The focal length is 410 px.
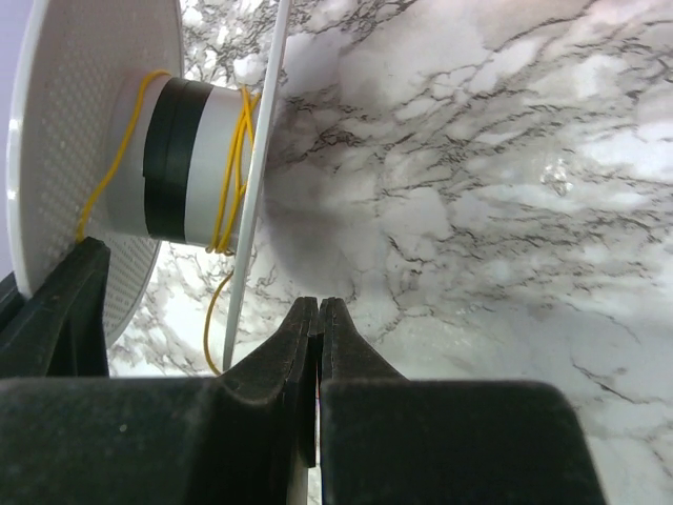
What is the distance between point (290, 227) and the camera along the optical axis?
29.9 cm

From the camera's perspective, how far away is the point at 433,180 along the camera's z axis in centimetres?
22.0

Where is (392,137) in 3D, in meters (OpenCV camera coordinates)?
(0.030, -0.067, 0.235)

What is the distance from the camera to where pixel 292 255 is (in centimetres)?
30.0

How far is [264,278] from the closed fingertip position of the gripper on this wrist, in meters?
0.183

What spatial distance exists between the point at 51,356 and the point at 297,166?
0.202m

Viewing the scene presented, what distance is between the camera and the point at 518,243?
19.3cm

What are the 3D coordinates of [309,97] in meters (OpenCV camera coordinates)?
(-0.020, -0.106, 0.276)

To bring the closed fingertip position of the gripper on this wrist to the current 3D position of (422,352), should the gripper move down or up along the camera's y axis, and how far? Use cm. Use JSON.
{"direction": "down", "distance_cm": 3.6}

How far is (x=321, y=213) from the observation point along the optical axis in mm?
277

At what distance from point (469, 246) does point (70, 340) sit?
175 millimetres

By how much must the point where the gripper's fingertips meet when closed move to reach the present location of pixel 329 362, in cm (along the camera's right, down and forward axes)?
(0.4, 0.3, -6.2)

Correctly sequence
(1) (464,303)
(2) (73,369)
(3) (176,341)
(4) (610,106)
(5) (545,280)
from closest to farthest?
(2) (73,369), (4) (610,106), (5) (545,280), (1) (464,303), (3) (176,341)

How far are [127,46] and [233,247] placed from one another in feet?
0.306

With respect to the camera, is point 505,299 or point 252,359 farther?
point 505,299

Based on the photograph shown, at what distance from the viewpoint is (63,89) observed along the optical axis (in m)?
0.126

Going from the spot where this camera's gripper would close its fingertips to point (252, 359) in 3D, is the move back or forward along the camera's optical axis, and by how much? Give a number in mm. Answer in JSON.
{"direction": "back", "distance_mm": 60}

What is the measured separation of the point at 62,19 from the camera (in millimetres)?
120

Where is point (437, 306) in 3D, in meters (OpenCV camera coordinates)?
(0.054, 0.028, 0.225)

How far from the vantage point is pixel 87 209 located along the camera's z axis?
0.153 meters

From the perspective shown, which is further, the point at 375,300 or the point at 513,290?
the point at 375,300

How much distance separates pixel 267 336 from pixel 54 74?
24.1 centimetres

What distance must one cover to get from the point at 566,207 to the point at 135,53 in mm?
197

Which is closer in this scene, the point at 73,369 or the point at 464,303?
the point at 73,369

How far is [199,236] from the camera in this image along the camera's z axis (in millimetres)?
190

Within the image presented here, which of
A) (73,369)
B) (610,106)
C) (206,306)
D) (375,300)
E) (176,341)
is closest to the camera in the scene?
(73,369)

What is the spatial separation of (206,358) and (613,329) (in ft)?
1.040
